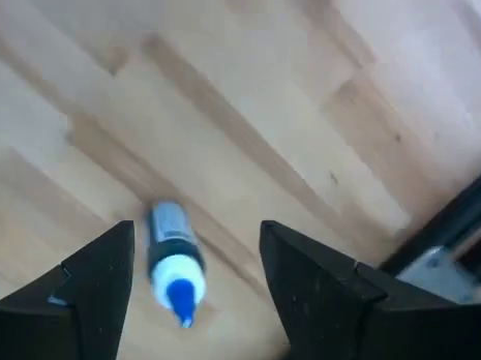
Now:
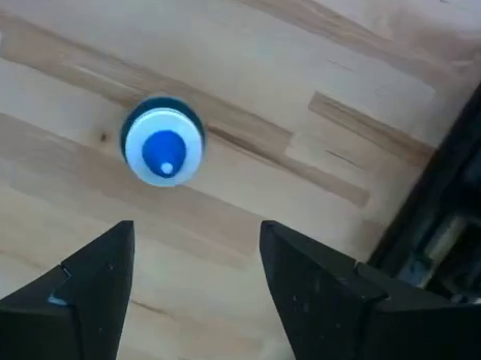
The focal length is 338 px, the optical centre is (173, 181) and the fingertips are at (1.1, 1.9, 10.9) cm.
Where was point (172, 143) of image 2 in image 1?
[186, 291]
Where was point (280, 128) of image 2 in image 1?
[243, 246]
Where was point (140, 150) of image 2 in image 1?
[165, 289]
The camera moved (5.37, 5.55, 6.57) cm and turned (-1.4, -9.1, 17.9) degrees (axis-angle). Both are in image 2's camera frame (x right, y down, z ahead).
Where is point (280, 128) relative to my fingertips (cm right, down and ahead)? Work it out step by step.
Match in image 1: (243, 246)
Lens distortion: small
With the camera's turn undone = (243, 246) rotated by (1.4, 9.1, -17.9) degrees = (317, 206)
Parallax in y = 206 - 128 = 78 px
Pixels from centre = 206 - 181 = 25 px
Depth = (focal length * move down - pixels from centre * move ahead) / parallax = (338 * 5.55 - 25 * 6.57) / 78 = (1875.9 - 164.25) / 78 = 1711.65 / 78 = 21.9 cm
Right of the camera = (x - centre x) * depth / focal length = (280 - 173) * 21.9 / 338 = 6.9 cm
Down from the camera = (y - centre y) * depth / focal length = (128 - 181) * 21.9 / 338 = -3.4 cm
From the fingertips = (right, down, depth) - fingertips = (6.9, -3.4, 21.9) - (1.1, 1.9, 10.9) = (5.8, -5.3, 11.0) cm
Is that point where the fingertips would close? no
